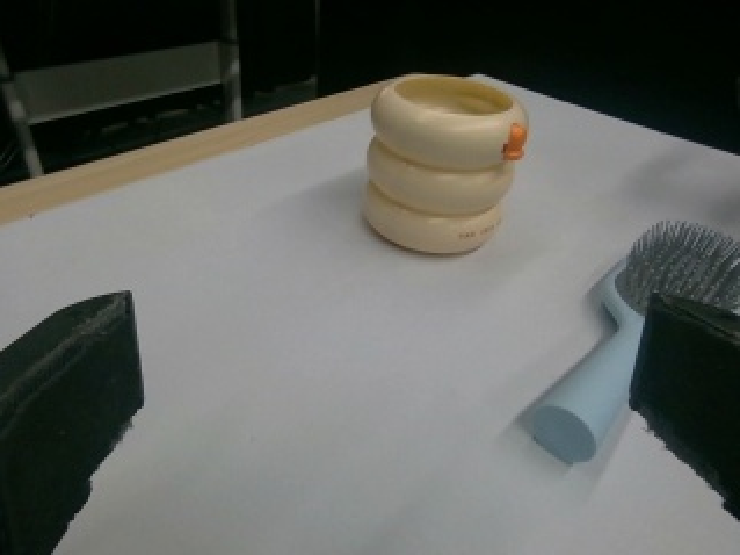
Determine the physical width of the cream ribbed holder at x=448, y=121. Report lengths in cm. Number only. 9.9
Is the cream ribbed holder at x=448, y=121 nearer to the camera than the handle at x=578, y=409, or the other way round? handle
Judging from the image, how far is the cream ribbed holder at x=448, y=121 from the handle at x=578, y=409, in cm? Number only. 17.5
